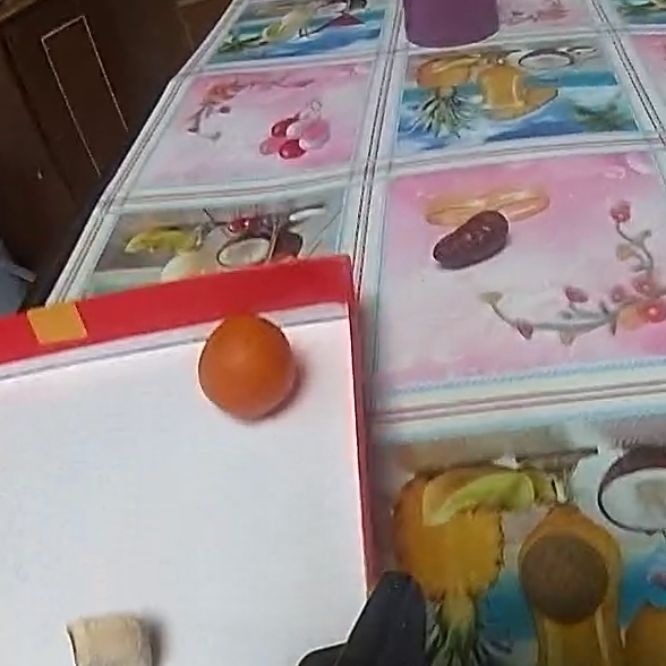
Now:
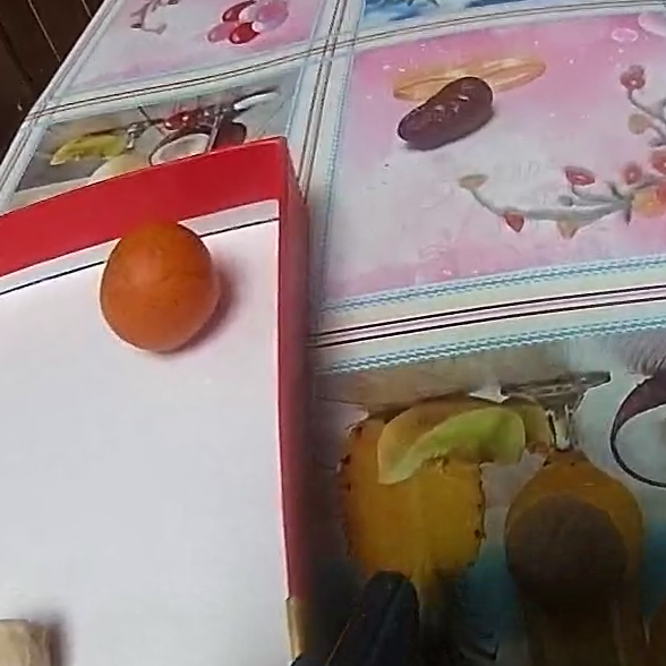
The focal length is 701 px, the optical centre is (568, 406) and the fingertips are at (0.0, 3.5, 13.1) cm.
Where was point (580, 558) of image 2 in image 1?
[574, 581]
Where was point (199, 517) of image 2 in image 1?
[284, 546]
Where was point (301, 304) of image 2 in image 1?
[363, 389]
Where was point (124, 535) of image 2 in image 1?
[218, 557]
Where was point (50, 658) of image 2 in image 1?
[151, 649]
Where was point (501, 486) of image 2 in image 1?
[516, 529]
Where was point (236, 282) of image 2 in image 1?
[306, 367]
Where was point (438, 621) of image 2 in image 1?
[468, 626]
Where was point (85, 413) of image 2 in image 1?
[181, 462]
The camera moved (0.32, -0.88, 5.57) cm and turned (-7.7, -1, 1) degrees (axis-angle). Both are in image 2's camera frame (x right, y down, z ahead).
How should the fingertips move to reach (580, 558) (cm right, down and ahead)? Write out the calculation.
In image 1: (574, 581)
Lens distortion: small
Without the rotation = (574, 581) rotated by (7.7, 1, -1) degrees = (588, 483)
Disparity in y = 483 − 558 = -75 px
Pixels from centre = 483 − 406 = 77 px
Depth = (focal length × move down − pixels from centre × move ahead) / disparity = (701 × (-0.88) − 77 × 5.57) / (-75) = (-616.88 − 428.89) / (-75) = -1045.77 / (-75) = 13.9 cm
Right of the camera = (x − centre x) × depth / focal length = (580 − 568) × 13.9 / 701 = 0.2 cm
Down from the camera = (y − centre y) × depth / focal length = (558 − 406) × 13.9 / 701 = 3.0 cm
From the fingertips = (right, down, depth) − fingertips = (0.2, 3.0, 13.9) − (0.0, 3.5, 13.1) = (0.2, -0.5, 0.8) cm
If I closed now, would that point be between the fingertips? maybe
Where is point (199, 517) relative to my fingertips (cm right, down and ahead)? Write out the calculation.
In image 1: (284, 546)
Lens distortion: too large to triangulate
Depth ≈ 14.4 cm
Right of the camera ≈ -8.5 cm
Down from the camera ≈ 2.5 cm
From the fingertips = (right, down, depth) − fingertips = (-8.5, 2.5, 14.4) − (0.0, 3.5, 13.1) = (-8.5, -1.0, 1.3) cm
If I closed now, would that point be between the fingertips? no
